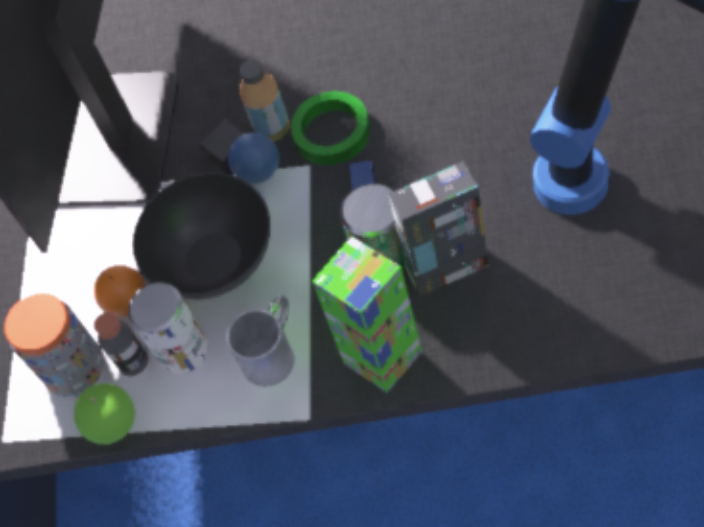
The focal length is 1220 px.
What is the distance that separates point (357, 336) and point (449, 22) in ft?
1.857

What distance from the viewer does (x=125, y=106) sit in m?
1.667

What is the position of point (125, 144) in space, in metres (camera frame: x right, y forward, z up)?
(-0.311, 1.665, 0.163)

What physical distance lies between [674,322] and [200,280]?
1.898ft

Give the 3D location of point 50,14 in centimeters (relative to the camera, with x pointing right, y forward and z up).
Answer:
(-36.0, 144.7, 29.7)

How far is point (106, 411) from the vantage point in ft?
4.629

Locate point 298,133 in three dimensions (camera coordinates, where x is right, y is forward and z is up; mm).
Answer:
(-72, 1621, 172)

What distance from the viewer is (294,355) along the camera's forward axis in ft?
4.861

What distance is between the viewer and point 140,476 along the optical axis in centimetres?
216.2

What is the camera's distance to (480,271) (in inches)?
59.06

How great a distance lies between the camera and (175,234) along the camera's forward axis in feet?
5.187

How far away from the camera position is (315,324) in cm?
149.9

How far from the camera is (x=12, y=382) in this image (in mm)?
1526

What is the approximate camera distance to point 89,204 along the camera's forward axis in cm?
164.2
